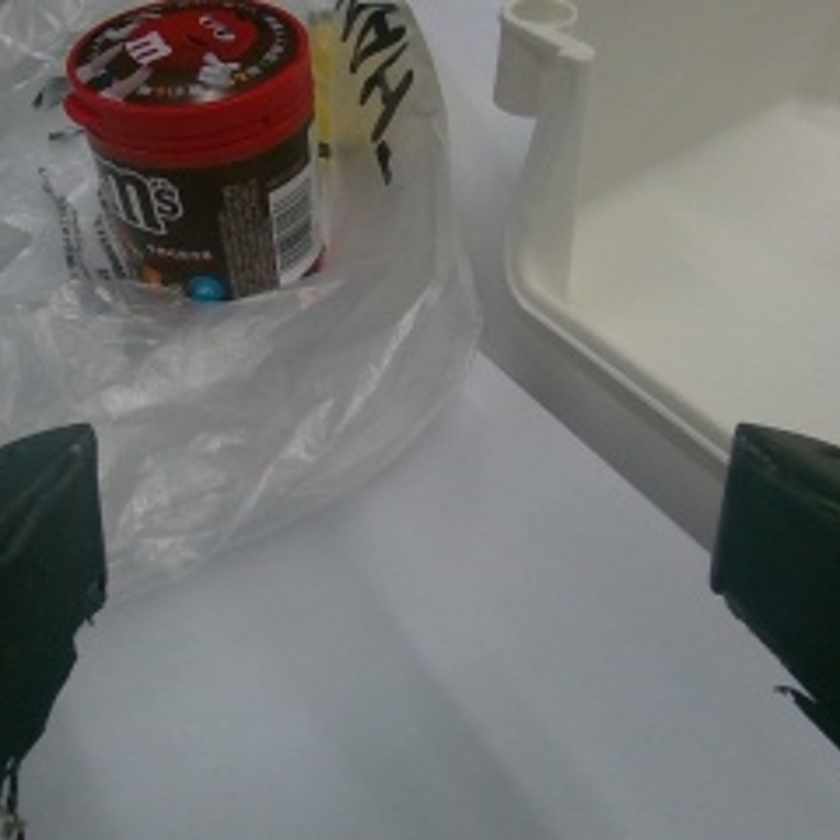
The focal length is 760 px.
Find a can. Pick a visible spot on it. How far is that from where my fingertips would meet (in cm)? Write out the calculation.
Where the fingertips would meet: at (401, 477), depth: about 11.2 cm
Can: at (190, 71), depth: about 18.8 cm
Ahead = object depth - fingertip depth = 18.8 - 11.2 = 7.6 cm
Right of the fingertips: about -4.6 cm
Down from the fingertips: about -9.5 cm
Total distance = sqrt(ahead^2 + right^2 + down^2) = sqrt(7.6^2 + (-4.6)^2 + (-9.5)^2) = 13.0 cm
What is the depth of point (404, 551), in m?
0.19
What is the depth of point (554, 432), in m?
0.21
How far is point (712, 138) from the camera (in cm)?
28.2
